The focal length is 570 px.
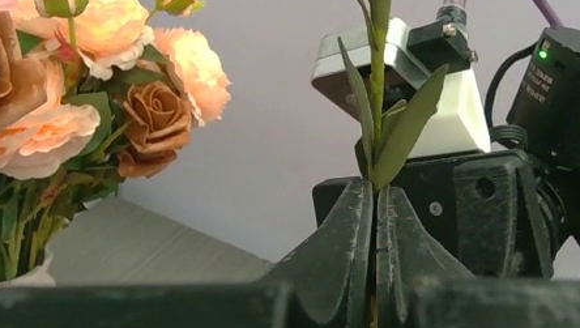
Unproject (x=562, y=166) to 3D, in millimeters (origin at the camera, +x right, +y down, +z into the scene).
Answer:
(134, 2, 262)

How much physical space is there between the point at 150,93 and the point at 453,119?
219mm

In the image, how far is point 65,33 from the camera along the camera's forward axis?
32.6 centimetres

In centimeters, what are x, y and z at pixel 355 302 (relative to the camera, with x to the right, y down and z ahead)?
(0.9, 1.9, 7.7)

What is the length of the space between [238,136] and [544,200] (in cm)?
63.1

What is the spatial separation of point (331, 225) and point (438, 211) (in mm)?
108

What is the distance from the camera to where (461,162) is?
7.99 inches

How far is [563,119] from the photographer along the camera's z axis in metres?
0.248

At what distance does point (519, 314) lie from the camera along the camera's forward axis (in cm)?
3.2

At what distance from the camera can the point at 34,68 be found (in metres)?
0.232

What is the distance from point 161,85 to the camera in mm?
376

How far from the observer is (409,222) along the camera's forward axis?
10.9 cm

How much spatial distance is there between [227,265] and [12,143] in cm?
56.2

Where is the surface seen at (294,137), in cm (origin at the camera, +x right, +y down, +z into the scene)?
(0.9, -3.7, 80.9)

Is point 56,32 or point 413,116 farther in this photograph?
point 56,32

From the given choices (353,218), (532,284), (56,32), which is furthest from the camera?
(56,32)

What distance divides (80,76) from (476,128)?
0.781 ft

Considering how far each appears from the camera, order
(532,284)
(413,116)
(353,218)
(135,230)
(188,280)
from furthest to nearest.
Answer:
(135,230), (188,280), (413,116), (353,218), (532,284)

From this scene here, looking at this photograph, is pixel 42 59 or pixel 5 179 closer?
pixel 42 59

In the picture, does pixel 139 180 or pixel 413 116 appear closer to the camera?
pixel 413 116

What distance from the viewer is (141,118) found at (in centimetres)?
36.5

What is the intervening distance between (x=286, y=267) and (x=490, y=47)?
618 millimetres

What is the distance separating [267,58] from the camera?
0.777 m
